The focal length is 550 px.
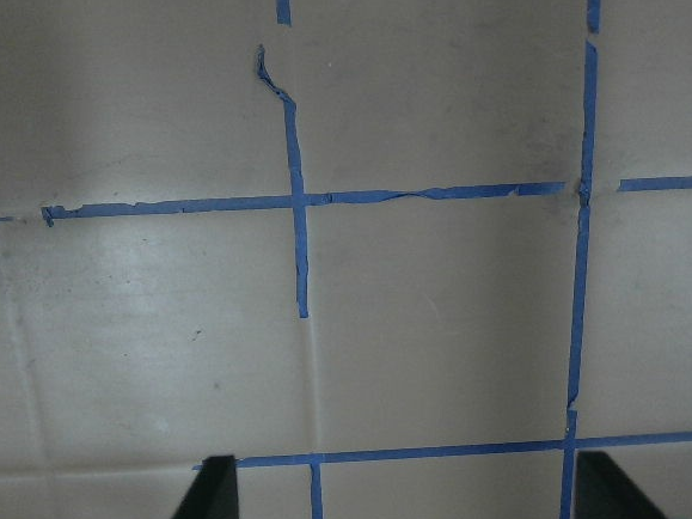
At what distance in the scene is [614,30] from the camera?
0.419m

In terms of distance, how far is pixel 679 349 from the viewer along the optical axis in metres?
0.482

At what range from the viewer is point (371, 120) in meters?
0.436

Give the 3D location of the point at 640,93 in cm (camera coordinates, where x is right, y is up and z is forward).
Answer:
(23.4, 13.2, 43.0)

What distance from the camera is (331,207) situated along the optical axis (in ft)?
1.486

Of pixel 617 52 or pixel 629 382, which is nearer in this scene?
pixel 617 52

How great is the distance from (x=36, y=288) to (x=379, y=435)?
0.321 m

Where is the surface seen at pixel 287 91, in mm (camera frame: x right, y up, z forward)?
(-45, 130, 432)

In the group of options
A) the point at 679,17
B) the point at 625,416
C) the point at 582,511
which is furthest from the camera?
the point at 625,416

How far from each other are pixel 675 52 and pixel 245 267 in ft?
1.262

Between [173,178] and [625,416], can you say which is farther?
[625,416]

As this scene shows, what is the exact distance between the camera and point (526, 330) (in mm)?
478

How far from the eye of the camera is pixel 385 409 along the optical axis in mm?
496

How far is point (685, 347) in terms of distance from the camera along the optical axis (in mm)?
481

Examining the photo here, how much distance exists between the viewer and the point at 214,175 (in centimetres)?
44.7

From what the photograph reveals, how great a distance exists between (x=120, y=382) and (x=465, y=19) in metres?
0.416

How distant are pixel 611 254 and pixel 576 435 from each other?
0.173 m

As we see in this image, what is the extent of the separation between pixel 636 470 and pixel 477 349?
20.2cm

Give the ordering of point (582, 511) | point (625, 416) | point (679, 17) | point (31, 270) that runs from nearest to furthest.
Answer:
point (582, 511) < point (679, 17) < point (31, 270) < point (625, 416)

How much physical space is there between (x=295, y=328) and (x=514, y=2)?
313 millimetres

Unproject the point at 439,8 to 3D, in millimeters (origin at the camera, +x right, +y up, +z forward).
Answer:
(71, 190, 416)

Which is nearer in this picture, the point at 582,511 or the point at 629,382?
the point at 582,511

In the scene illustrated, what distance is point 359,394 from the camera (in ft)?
1.615
